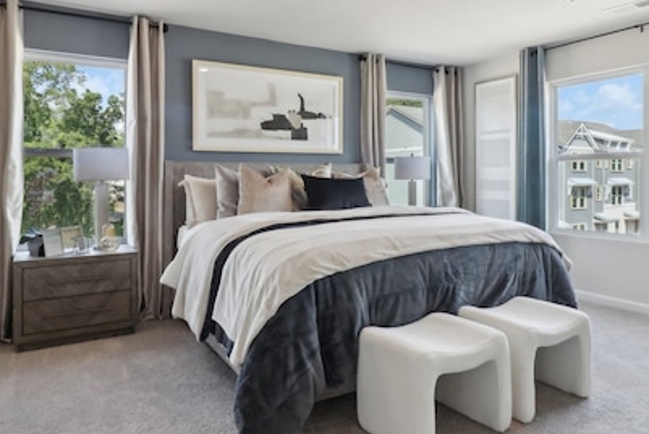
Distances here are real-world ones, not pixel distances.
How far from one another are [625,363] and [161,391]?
274 cm

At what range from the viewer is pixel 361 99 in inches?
196

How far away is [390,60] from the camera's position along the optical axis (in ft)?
17.2

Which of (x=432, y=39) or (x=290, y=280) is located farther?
(x=432, y=39)

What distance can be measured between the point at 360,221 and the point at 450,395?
43.1 inches

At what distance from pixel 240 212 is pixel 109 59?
1.67 meters

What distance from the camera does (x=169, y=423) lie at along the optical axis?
7.42ft

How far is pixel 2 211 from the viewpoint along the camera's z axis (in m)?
3.29

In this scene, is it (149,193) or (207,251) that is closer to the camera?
(207,251)

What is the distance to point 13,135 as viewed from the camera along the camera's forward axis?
3292 millimetres

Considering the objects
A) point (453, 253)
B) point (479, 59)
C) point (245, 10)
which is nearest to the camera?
point (453, 253)

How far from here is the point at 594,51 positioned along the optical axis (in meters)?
4.36

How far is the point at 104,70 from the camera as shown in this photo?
382 centimetres

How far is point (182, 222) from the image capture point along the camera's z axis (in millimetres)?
3959

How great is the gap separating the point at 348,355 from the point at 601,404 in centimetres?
133

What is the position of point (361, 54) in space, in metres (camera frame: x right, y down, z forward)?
(0.39, -1.73, 4.94)

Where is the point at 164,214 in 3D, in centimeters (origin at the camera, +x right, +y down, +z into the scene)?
(-131, -3, 386)

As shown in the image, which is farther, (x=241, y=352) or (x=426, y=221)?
(x=426, y=221)

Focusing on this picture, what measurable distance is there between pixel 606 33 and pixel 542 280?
2698 millimetres

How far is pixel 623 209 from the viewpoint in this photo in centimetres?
436

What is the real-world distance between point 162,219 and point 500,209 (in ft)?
11.8

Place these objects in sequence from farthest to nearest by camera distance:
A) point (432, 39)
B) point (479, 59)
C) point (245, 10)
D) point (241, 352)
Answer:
point (479, 59)
point (432, 39)
point (245, 10)
point (241, 352)

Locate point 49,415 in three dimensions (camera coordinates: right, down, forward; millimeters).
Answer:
(-1328, 950, 2325)
